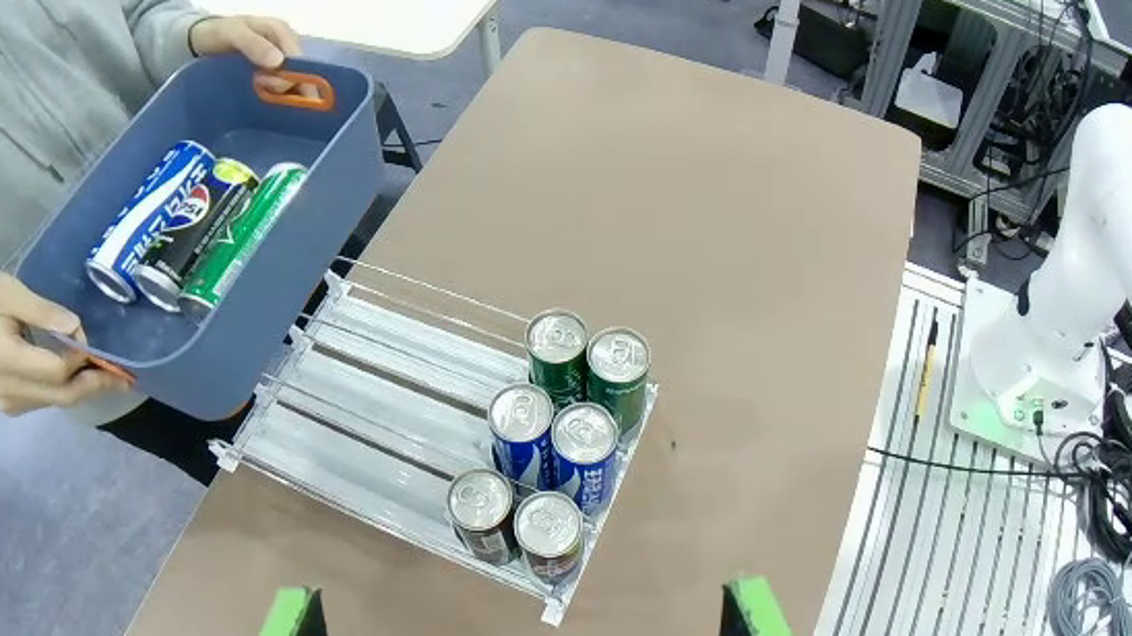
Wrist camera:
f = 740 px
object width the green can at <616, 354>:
1.9 in.
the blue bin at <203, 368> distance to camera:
19.6 in.
